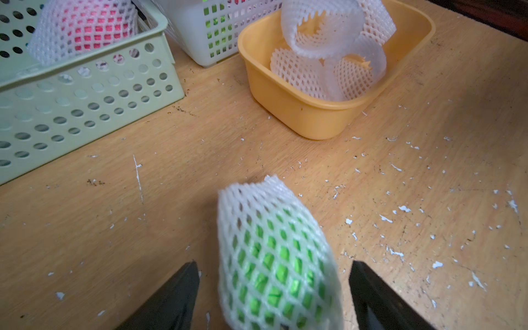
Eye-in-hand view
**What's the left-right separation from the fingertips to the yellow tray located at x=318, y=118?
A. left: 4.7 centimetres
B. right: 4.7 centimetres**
B.

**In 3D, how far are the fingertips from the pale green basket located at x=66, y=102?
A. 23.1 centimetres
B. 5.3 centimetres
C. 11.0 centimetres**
A.

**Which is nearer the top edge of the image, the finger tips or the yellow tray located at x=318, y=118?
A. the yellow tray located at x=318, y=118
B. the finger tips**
A.

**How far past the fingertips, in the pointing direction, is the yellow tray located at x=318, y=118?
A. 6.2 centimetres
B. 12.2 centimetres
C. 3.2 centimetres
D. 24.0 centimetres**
B.

